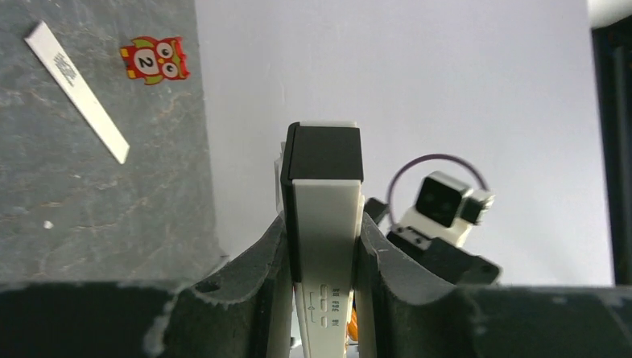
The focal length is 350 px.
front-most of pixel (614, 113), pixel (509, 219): pixel (509, 219)
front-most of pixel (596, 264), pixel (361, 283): pixel (361, 283)
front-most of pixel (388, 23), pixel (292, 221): pixel (292, 221)
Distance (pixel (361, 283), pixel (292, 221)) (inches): 1.1
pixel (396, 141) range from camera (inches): 32.0
